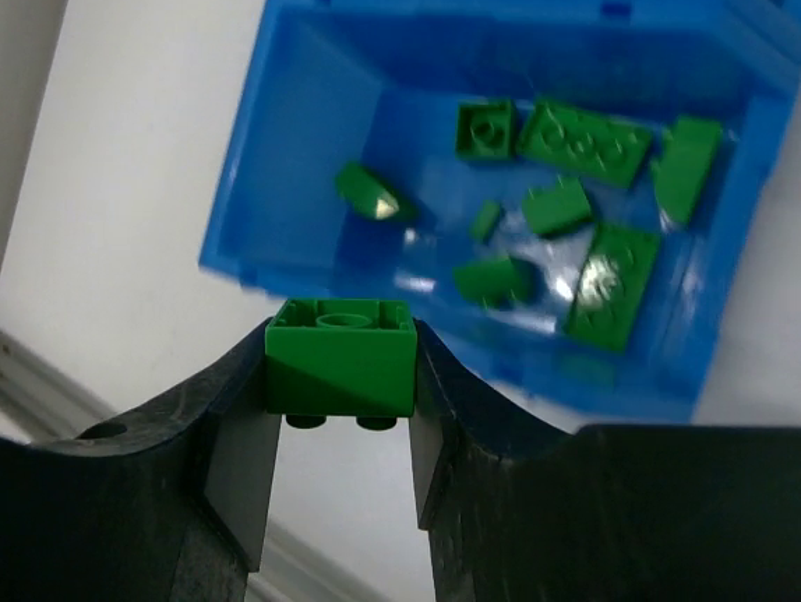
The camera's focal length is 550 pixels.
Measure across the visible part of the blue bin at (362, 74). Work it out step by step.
True size ≈ 24.2 cm
Edges: (252, 58), (748, 222)
Size in the image = sqrt((748 - 252)^2 + (222 - 58)^2) = 522 px
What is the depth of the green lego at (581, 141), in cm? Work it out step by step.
True size ≈ 6.5 cm
Edges: (526, 123), (643, 161)
Size in the image = sqrt((643 - 526)^2 + (161 - 123)^2) = 123 px
Depth = focal length * true size / size in the image = 550 * 6.5 / 123 = 29.1 cm
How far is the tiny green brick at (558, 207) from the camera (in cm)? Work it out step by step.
True size ≈ 3.3 cm
Edges: (527, 219), (587, 197)
Size in the image = sqrt((587 - 527)^2 + (219 - 197)^2) = 64 px
Depth = focal length * true size / size in the image = 550 * 3.3 / 64 = 28.4 cm
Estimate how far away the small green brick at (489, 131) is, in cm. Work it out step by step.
True size ≈ 3.5 cm
Edges: (457, 131), (515, 131)
Size in the image = 515 - 457 = 58 px
Depth = focal length * true size / size in the image = 550 * 3.5 / 58 = 33.2 cm
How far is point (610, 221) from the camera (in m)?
0.293
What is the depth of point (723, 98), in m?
0.240
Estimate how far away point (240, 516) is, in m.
0.095
